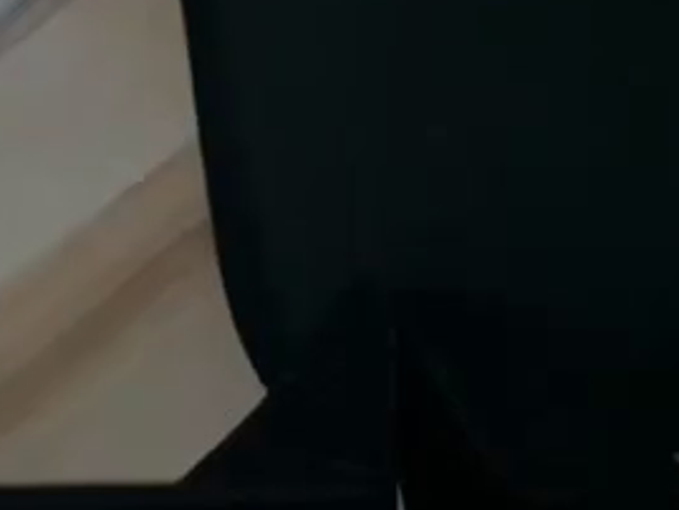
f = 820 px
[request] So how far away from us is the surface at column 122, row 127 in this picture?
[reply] About 6.1 in.
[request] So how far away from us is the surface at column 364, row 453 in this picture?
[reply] About 2.5 in.
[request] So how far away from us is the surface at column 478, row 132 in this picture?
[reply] About 4.8 in.
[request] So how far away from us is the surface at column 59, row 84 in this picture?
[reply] About 6.3 in.
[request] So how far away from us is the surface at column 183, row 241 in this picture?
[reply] About 5.8 in.
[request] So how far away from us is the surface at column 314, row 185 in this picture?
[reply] About 5.1 in.
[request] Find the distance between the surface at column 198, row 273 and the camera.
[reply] About 5.8 in.
